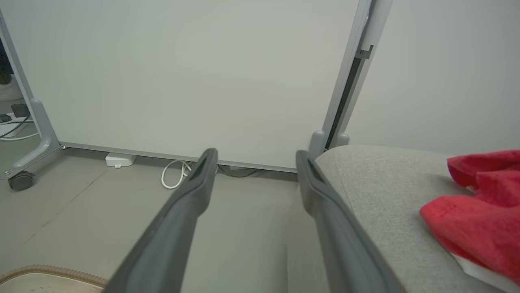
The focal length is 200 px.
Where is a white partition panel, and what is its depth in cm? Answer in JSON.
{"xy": [182, 73], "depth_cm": 56.5}
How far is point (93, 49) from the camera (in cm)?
54.1
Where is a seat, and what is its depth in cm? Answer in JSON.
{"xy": [378, 191], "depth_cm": 25.2}
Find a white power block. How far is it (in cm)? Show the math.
Pixel: (120, 160)
Opposite edges: (105, 159), (133, 162)
Apparent span = √((133 − 105)² + (162 − 159)²) = 28 px
True span ≈ 9.9 cm
Depth = focal length × true span / apparent span = 200 × 9.9 / 28 = 70.7 cm
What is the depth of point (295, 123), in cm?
62.9
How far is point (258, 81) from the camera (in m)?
0.566
